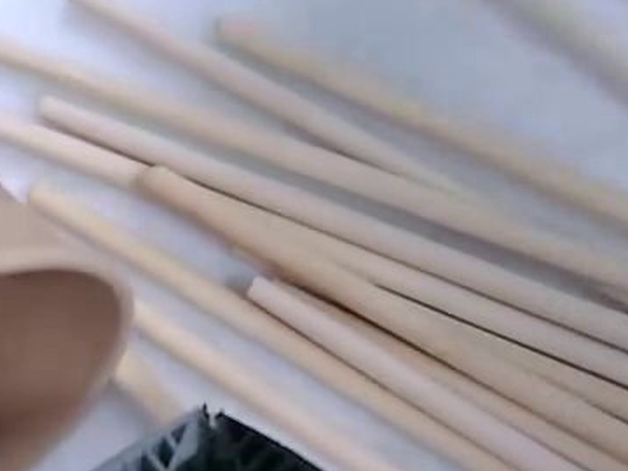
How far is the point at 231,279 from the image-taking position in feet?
0.476

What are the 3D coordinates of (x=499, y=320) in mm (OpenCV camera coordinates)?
(33, 15, 141)

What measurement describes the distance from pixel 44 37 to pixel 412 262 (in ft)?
0.280

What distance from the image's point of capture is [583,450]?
0.135m

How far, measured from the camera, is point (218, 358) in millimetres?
140

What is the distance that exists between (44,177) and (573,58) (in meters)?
0.103

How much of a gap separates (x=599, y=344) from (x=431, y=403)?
0.031 m

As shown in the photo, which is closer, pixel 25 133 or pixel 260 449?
pixel 260 449

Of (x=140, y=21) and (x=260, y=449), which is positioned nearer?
(x=260, y=449)

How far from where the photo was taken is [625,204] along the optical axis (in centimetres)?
14.7

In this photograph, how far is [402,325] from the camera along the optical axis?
0.462 feet

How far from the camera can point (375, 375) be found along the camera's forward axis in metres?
0.138

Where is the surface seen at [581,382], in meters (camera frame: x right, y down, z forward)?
(0.046, 0.025, 0.138)

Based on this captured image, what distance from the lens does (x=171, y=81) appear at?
15.4 centimetres

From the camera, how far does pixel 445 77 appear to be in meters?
0.154

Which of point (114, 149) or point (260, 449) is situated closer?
point (260, 449)

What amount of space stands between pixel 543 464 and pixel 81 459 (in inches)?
3.18

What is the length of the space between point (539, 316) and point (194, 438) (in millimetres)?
64

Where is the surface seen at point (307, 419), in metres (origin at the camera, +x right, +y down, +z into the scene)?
(-0.001, 0.032, 0.138)

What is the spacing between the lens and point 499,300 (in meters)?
0.142
